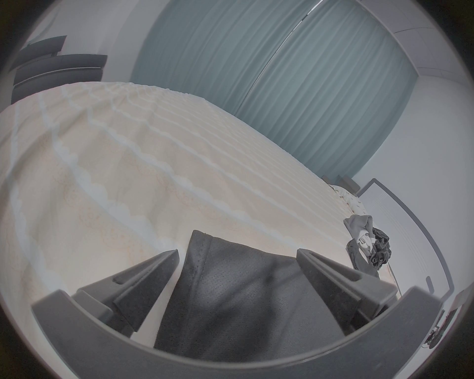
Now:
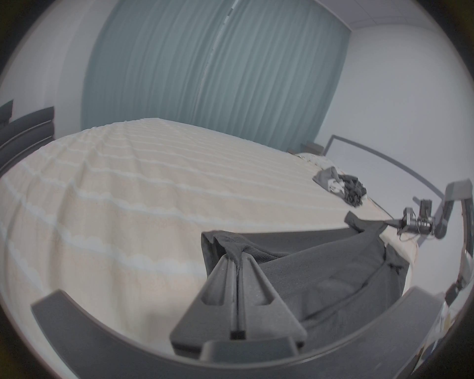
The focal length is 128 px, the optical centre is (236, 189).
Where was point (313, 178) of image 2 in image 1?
[344, 221]
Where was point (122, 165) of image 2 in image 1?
[126, 126]
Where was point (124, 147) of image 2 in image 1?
[145, 109]
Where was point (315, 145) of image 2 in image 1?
[352, 182]
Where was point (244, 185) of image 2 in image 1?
[271, 209]
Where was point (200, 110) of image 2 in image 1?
[248, 105]
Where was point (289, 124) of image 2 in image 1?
[333, 151]
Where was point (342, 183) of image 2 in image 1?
[373, 240]
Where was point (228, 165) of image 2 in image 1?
[259, 173]
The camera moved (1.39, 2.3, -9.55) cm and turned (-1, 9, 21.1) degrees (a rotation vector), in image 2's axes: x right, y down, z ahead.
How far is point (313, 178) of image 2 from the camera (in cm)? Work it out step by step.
Same point in image 1: (344, 221)
Lens distortion: too large to triangulate
Estimated depth ~ 65.5 cm
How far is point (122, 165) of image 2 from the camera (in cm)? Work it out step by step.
Same point in image 1: (126, 126)
Lens distortion: too large to triangulate
Estimated depth ~ 22.2 cm
